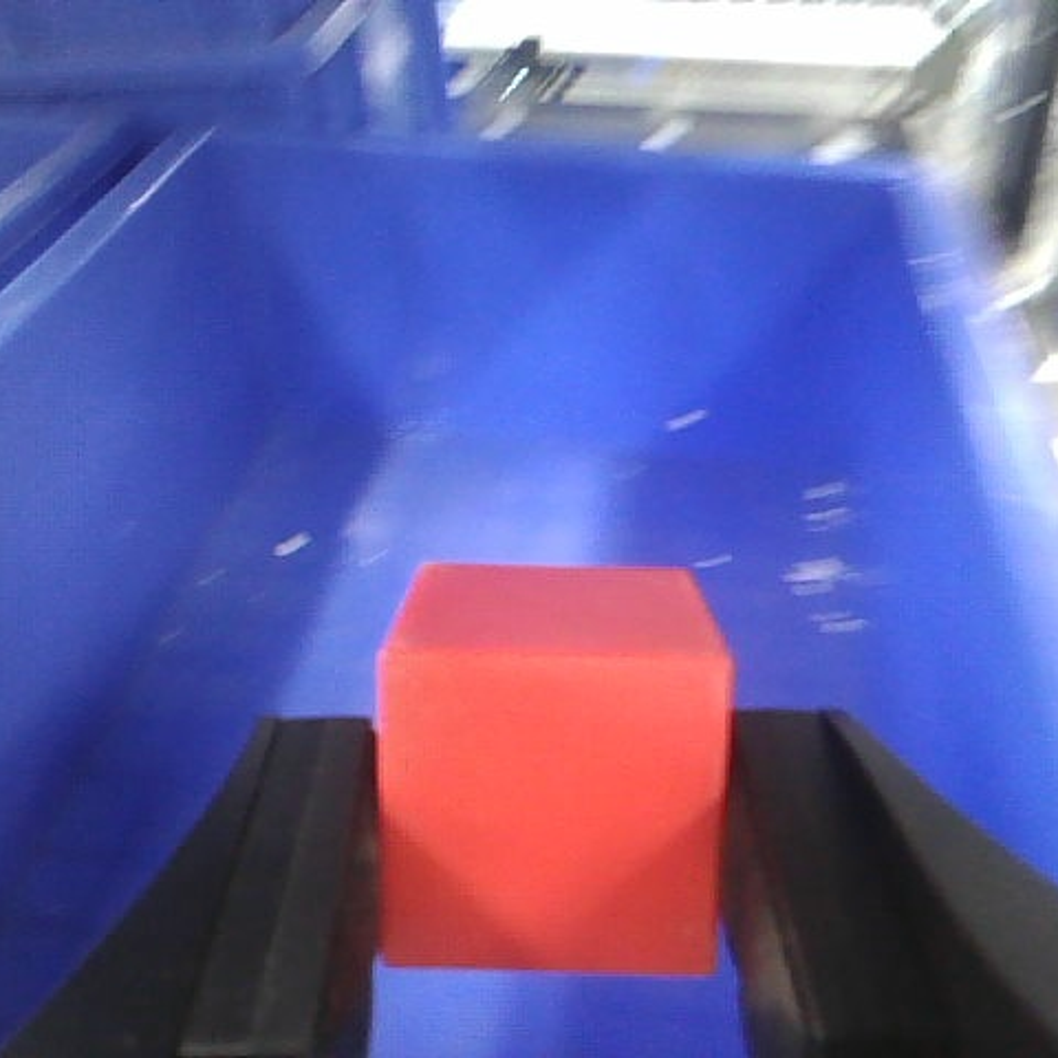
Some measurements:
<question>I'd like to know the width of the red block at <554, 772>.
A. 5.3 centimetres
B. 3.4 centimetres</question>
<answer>B</answer>
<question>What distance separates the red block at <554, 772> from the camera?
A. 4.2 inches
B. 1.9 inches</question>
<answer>A</answer>
